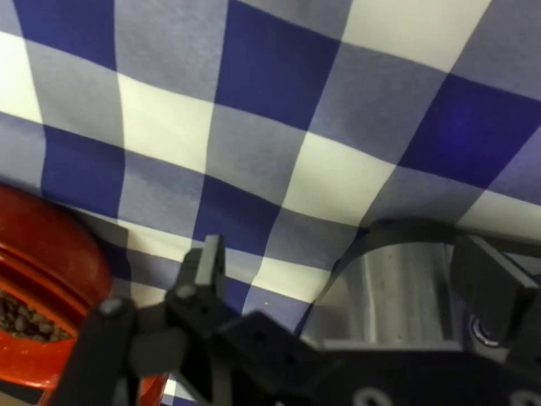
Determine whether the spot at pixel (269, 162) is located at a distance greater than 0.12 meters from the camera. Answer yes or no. Yes.
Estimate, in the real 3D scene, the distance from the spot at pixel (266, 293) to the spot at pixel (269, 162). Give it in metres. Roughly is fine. ~0.11 meters.
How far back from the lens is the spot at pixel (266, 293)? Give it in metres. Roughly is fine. ~0.26 meters.
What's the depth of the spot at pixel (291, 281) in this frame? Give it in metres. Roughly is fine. ~0.25 meters.
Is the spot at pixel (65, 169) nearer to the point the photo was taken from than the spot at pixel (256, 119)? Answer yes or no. No.
